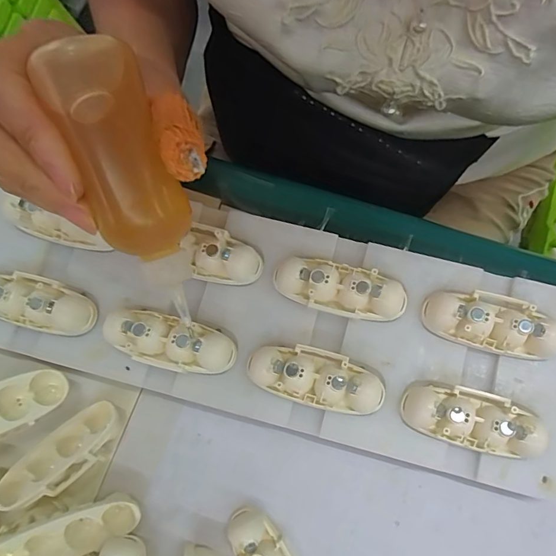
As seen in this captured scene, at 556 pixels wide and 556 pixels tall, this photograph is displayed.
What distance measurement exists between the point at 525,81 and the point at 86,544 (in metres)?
0.329

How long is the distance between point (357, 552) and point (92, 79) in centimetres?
22.5

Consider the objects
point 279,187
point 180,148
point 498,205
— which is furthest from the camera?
point 498,205

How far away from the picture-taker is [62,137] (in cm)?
15.8

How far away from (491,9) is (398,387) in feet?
0.626

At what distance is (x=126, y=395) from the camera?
0.757ft

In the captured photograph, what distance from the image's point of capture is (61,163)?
0.160 metres

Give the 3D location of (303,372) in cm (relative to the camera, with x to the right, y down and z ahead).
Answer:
(1.2, 4.3, 19.0)

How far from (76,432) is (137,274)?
85mm

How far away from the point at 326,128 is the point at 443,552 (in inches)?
10.60

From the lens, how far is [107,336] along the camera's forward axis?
213 millimetres

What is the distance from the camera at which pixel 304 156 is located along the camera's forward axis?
1.048ft

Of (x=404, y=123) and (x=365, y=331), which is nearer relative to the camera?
(x=365, y=331)

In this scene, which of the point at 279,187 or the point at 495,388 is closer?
the point at 495,388

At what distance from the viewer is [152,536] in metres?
0.208

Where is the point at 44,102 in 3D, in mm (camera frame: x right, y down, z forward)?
(-77, -57, 158)

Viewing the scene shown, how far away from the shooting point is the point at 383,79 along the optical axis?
25.5cm

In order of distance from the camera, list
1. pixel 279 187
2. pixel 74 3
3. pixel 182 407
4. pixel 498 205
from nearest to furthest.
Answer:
pixel 182 407
pixel 279 187
pixel 498 205
pixel 74 3

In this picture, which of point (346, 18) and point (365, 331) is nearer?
point (365, 331)

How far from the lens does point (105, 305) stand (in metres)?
0.226

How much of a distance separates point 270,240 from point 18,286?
12.6 cm

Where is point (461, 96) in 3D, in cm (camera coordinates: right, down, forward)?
(10.6, -10.2, 25.4)

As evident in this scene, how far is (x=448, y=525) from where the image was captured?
7.60 inches
